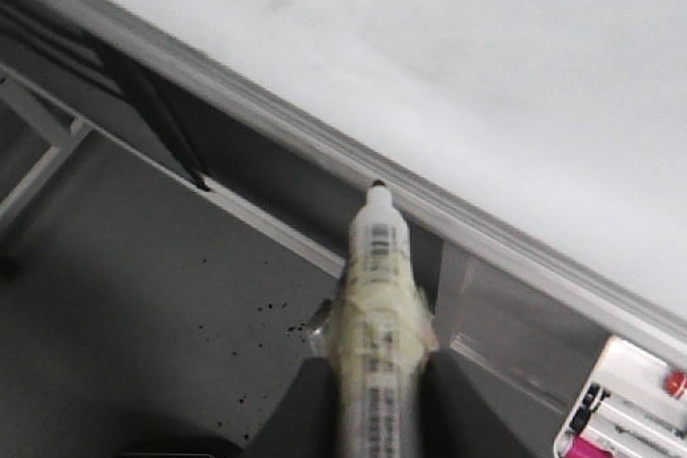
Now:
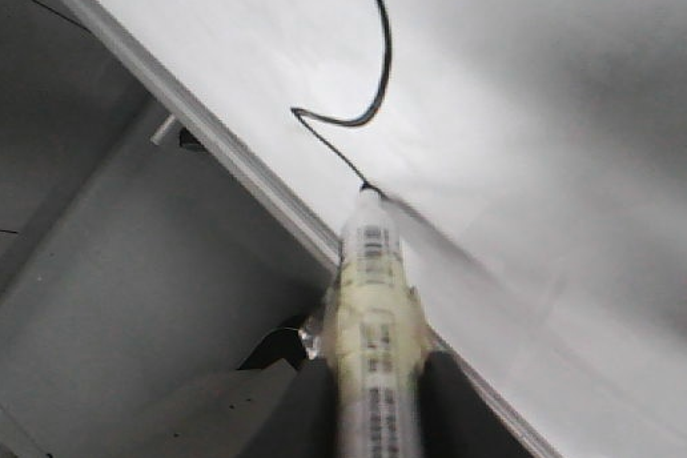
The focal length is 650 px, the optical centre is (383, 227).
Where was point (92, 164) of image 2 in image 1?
out of view
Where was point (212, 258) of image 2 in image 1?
[17, 403]
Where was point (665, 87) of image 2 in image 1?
out of view
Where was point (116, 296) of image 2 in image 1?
out of view
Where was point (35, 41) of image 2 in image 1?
out of view
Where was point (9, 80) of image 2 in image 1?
out of view
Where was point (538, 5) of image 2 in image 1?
out of view
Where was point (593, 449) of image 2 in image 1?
[523, 198]
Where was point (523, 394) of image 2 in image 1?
[466, 182]
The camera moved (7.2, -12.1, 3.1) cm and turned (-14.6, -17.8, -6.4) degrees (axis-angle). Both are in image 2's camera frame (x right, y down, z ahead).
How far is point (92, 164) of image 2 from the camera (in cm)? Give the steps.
Match in image 1: out of view, so can't triangulate
Estimated depth ~ 133.7 cm
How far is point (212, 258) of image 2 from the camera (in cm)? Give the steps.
Match in image 1: (17, 403)
Lens distortion: small
With the camera's turn undone = (17, 403) rotated by (14.6, 17.8, 6.4) degrees = (250, 197)
Disparity in y = 197 - 258 = -61 px
Pixels from centre = 197 - 227 = -30 px
Depth = (focal length * move down - pixels from centre * move ahead) / disparity = (650 * (-12.1) - (-30) * 3.1) / (-61) = (-7865 - (-93)) / (-61) = -7772 / (-61) = 127.4 cm
